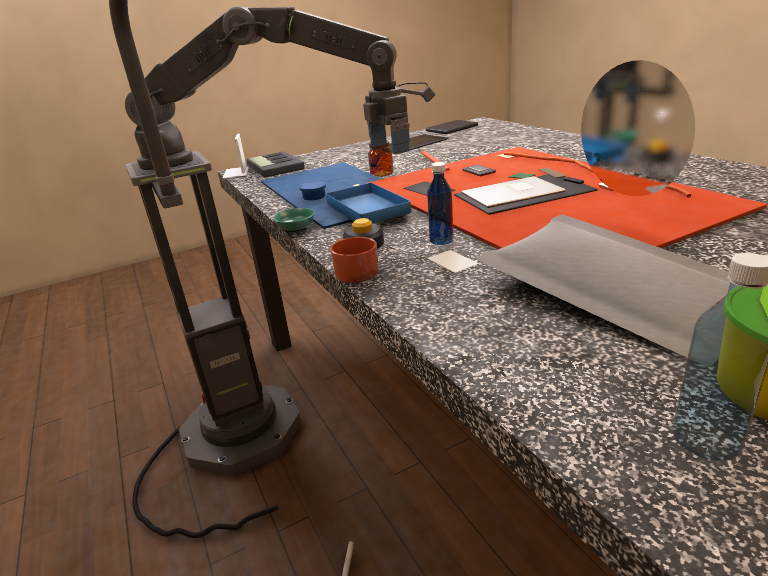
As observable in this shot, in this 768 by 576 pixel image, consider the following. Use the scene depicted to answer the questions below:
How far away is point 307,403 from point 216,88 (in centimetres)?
207.7

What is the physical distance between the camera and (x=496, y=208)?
1.242 m

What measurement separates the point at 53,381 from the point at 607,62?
3402 mm

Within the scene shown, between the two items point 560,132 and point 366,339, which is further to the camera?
point 366,339

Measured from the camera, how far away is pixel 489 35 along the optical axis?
3745 mm

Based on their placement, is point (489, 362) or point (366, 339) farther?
point (366, 339)

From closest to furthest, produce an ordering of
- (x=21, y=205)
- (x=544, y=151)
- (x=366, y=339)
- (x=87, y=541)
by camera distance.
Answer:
(x=87, y=541) < (x=544, y=151) < (x=366, y=339) < (x=21, y=205)

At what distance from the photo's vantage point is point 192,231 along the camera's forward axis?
10.734ft

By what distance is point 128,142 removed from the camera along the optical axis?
292.4cm

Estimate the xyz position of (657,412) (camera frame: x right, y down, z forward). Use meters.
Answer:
(0.326, 0.148, 0.624)

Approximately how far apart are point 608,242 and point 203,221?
1.083 meters

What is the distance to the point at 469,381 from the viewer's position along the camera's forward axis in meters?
0.707

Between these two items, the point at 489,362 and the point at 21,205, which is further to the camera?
the point at 21,205

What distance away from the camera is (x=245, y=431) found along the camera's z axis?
1635mm

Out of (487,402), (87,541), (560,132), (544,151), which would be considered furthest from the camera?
(560,132)

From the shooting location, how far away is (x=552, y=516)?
53.88 inches

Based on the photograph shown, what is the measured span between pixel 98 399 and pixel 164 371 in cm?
25.1

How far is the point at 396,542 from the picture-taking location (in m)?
1.342

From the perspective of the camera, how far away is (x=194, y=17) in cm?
285.0

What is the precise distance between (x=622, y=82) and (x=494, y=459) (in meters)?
1.066

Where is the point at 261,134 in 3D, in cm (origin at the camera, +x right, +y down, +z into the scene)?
(-76.1, -95.3, 325.0)

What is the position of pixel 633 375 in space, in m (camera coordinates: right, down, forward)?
(0.328, 0.115, 0.688)

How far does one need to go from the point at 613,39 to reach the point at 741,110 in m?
0.885
